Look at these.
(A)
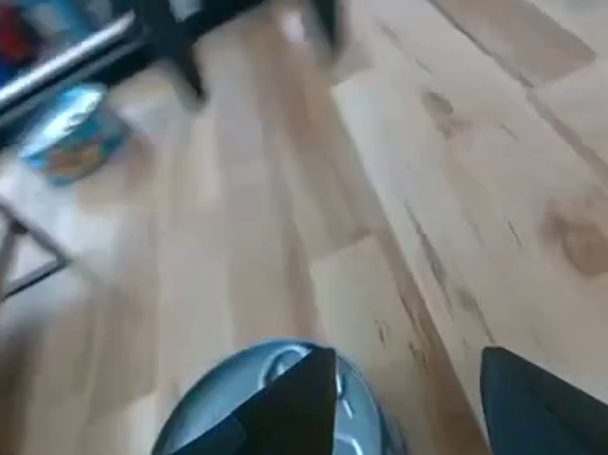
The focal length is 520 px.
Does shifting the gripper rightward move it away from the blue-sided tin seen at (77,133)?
Yes

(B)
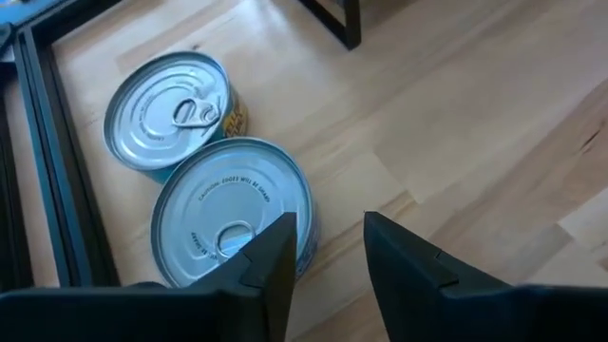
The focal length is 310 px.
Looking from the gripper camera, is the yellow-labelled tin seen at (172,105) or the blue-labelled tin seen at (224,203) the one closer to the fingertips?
The blue-labelled tin

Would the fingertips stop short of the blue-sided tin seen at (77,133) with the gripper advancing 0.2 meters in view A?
Yes

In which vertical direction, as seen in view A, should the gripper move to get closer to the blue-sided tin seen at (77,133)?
Up

